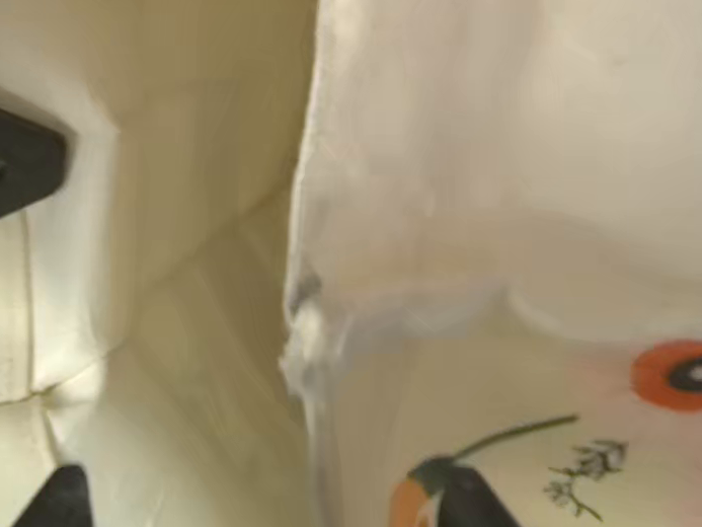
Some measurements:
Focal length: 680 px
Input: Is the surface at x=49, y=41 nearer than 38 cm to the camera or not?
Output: Yep.
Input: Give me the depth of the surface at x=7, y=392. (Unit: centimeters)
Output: Around 18.2 cm.
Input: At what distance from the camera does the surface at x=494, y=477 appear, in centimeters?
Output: Around 20.7 cm.
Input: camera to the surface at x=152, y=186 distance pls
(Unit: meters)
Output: Around 0.195 m.
